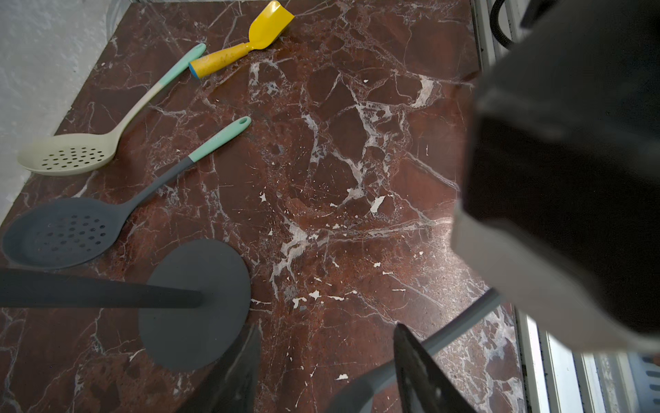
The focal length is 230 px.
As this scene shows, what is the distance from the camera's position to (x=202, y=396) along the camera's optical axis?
0.061m

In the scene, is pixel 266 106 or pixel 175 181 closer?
pixel 175 181

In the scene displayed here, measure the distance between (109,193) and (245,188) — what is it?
0.693 feet

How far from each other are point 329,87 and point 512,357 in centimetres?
40.7

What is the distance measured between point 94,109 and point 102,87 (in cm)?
4.8

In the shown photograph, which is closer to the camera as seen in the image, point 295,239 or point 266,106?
point 295,239

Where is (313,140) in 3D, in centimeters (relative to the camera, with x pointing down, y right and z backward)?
(-9.2, -2.4, -35.1)

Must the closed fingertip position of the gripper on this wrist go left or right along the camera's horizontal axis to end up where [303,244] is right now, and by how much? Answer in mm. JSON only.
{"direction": "left", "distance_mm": 33}

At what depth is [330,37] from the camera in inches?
16.68

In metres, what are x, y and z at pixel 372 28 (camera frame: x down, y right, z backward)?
(-0.302, 0.080, -0.423)

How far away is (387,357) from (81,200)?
17.47 inches

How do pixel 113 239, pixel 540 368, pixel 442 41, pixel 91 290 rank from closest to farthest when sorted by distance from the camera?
pixel 91 290, pixel 540 368, pixel 113 239, pixel 442 41

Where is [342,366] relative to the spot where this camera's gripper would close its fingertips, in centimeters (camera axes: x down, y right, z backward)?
(11.2, 1.5, -15.6)

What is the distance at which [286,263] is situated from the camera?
0.959 feet

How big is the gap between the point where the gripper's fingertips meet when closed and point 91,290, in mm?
183

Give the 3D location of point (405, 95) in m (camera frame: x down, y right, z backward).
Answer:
(-0.161, 0.121, -0.365)

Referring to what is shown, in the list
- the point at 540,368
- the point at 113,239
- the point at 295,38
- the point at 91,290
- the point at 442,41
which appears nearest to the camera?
the point at 91,290

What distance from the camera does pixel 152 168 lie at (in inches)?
14.11

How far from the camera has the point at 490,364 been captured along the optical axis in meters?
0.240

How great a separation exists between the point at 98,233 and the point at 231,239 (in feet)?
0.589

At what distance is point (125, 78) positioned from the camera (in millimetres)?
432

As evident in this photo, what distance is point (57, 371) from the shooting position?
27.2 centimetres

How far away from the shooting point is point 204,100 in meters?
0.397

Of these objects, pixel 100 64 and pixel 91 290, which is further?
pixel 100 64

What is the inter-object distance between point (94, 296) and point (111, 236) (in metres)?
0.193

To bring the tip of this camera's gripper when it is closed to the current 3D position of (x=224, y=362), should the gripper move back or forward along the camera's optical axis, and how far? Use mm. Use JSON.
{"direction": "back", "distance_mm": 23}

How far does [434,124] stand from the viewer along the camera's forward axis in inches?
13.51
